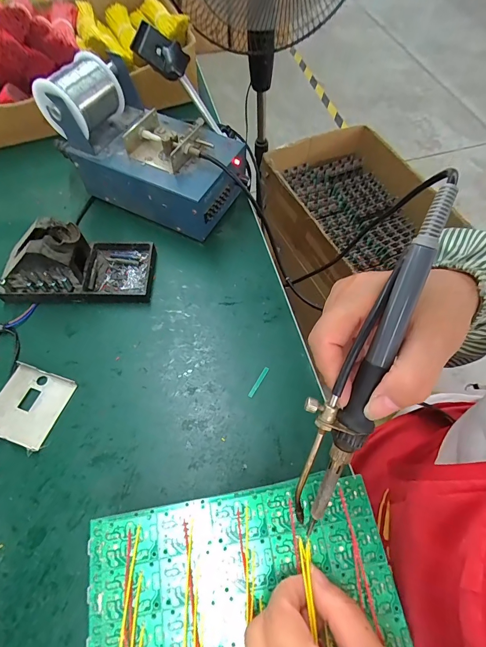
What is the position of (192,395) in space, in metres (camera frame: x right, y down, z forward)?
(-0.050, 0.071, 0.341)

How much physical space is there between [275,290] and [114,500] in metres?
0.262

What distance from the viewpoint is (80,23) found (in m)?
0.575

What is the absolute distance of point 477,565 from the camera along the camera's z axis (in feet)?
0.588

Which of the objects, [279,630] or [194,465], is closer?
[279,630]

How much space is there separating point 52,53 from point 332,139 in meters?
0.619

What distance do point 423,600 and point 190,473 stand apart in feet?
0.615

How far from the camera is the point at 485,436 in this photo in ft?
0.702

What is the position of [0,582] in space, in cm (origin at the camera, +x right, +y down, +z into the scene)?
(-18.8, 20.1, 26.8)

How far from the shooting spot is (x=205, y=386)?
1.130 ft

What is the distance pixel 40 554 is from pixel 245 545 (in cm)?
17.9

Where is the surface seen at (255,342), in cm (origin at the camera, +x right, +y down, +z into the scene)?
(1.4, 2.0, 36.9)

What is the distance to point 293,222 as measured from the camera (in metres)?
0.777

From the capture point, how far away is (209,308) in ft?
1.278

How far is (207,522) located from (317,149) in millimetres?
919

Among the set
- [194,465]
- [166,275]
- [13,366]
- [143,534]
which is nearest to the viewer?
[143,534]

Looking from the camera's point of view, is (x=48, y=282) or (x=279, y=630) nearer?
(x=279, y=630)

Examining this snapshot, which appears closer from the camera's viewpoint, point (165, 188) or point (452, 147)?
point (165, 188)

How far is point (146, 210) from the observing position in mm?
436

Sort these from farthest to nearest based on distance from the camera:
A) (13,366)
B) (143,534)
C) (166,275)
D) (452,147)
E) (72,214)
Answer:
(452,147) → (72,214) → (166,275) → (13,366) → (143,534)

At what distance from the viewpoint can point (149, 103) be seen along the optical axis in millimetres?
588

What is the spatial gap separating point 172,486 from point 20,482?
133mm

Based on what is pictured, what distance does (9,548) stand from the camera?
279mm
